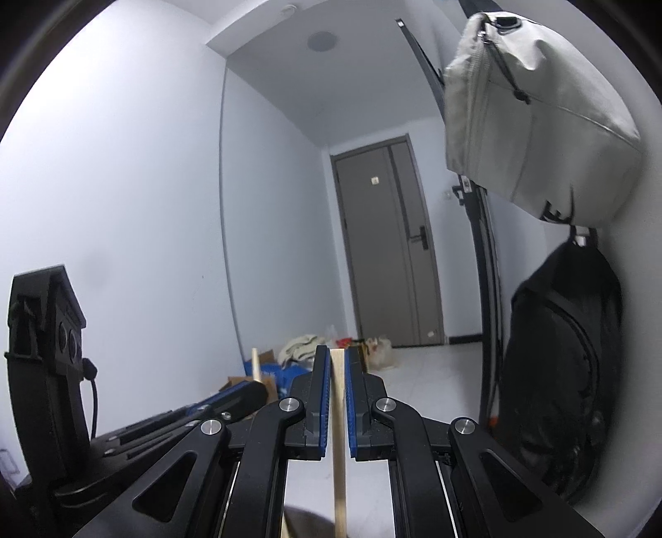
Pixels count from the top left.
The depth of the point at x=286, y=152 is 1.86 m.
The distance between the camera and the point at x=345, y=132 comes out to 2.35 m.
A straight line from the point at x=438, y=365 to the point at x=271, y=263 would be 1.39 m long.
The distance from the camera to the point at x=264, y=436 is 0.06 m.
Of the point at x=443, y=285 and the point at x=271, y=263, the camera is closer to the point at x=271, y=263.
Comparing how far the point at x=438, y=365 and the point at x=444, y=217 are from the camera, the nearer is the point at x=438, y=365.
